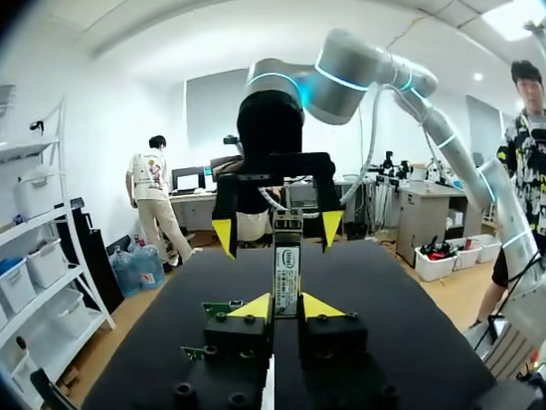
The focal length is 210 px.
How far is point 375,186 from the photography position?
8.101ft

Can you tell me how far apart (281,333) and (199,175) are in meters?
2.908

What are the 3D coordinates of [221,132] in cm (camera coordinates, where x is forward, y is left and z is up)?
(296.7, 78.6, 109.0)

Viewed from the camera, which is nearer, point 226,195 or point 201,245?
point 226,195

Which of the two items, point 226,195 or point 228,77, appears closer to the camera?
point 226,195

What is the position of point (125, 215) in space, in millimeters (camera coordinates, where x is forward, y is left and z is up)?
(2042, 1756, -97)

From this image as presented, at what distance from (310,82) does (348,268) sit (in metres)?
0.482

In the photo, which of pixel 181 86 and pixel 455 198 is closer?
pixel 455 198

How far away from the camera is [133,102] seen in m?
2.069

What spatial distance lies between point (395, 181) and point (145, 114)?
3277 mm

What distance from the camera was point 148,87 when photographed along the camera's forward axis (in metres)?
2.316

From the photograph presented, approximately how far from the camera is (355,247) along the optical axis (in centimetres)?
67.2

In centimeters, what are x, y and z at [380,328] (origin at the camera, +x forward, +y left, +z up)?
(30.8, -20.2, -23.4)

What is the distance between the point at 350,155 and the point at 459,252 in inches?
80.25

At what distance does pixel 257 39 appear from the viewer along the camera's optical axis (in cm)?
195.5

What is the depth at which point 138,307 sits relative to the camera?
1380mm

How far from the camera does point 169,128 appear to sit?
299.6 centimetres

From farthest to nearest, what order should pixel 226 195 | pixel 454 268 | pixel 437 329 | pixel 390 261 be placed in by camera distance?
1. pixel 454 268
2. pixel 390 261
3. pixel 437 329
4. pixel 226 195

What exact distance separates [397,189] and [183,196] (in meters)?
2.541

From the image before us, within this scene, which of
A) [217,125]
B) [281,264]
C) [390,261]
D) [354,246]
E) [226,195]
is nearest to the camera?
[281,264]

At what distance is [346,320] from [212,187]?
3.059 meters

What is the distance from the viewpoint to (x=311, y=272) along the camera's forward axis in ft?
1.820

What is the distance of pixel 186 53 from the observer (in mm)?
1957
